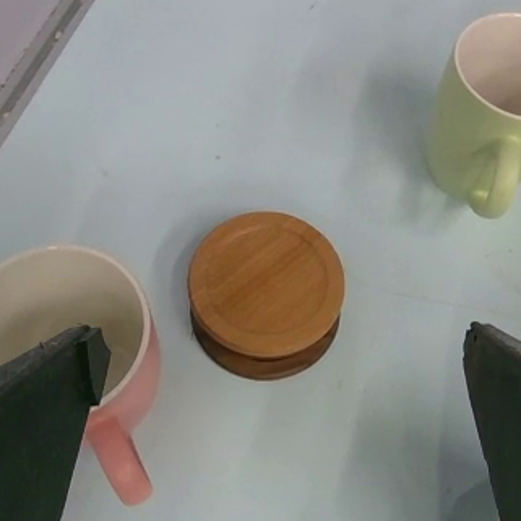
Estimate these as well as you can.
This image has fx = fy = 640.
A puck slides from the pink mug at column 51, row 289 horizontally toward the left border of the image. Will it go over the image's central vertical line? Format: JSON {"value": "no"}
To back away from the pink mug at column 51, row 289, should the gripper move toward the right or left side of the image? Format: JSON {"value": "right"}
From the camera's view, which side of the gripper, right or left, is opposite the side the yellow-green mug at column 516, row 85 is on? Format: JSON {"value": "left"}
